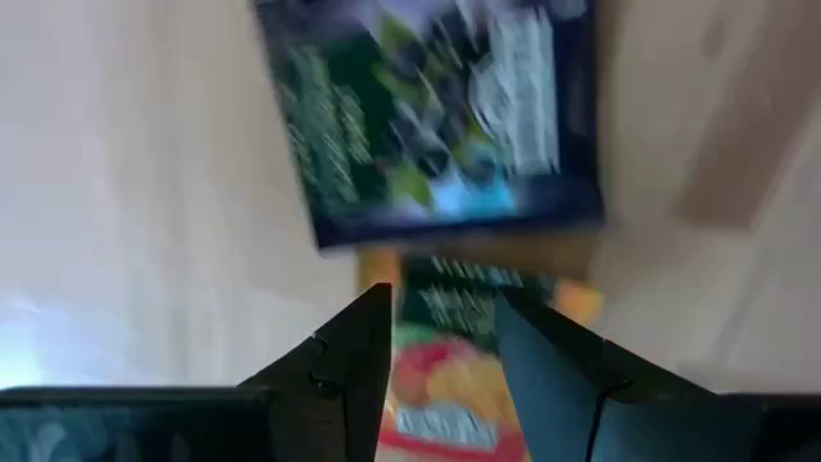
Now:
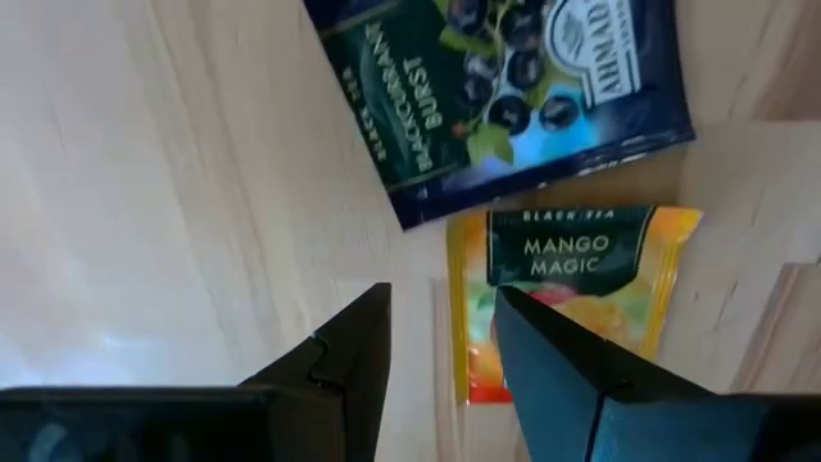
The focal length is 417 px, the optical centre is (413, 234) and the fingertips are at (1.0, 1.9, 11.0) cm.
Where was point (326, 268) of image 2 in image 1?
[243, 277]
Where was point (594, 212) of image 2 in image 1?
[501, 274]
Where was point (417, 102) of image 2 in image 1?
[349, 134]
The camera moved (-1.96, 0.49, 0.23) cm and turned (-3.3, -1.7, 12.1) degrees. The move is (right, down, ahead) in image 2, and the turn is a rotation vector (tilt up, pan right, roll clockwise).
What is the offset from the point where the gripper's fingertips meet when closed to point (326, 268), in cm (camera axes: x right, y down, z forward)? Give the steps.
Match in image 1: (243, 277)
Lens distortion: small
With the camera's turn undone = (243, 277) rotated by (3.3, 1.7, -12.1) degrees = (268, 285)
Shift in x = 268 - 326 = -58 px
Pixels from centre = 268 - 413 = -145 px
Depth = (focal length · move right - pixels from centre · move ahead) / shift = (417 · (-1.96) - (-145) · 0.23) / (-58) = (-817.32 - (-33.35)) / (-58) = -783.97 / (-58) = 13.5 cm
Right of the camera = (x - centre x) · depth / focal length = (326 - 413) · 13.5 / 417 = -2.8 cm
Down from the camera = (y - centre y) · depth / focal length = (268 - 234) · 13.5 / 417 = 1.1 cm
From the fingertips = (right, down, depth) - fingertips = (-2.8, 1.1, 13.5) - (1.0, 1.9, 11.0) = (-3.8, -0.8, 2.5) cm
Would closing now pinch that exact spot? no
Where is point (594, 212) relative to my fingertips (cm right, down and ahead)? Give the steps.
Match in image 1: (501, 274)
Lens distortion: small
With the camera's turn undone = (501, 274) rotated by (3.3, 1.7, -12.1) degrees = (518, 230)
Shift in x = 518 - 594 = -76 px
Pixels from centre = 518 - 413 = 105 px
Depth = (focal length · move right - pixels from centre · move ahead) / shift = (417 · (-1.96) - 105 · 0.23) / (-76) = (-817.32 - 24.15) / (-76) = -841.47 / (-76) = 11.1 cm
Right of the camera = (x - centre x) · depth / focal length = (594 - 413) · 11.1 / 417 = 4.8 cm
Down from the camera = (y - centre y) · depth / focal length = (212 - 234) · 11.1 / 417 = -0.6 cm
From the fingertips = (right, down, depth) - fingertips = (4.8, -0.6, 11.1) - (1.0, 1.9, 11.0) = (3.8, -2.5, 0.1) cm
Would closing now pinch that exact spot? no
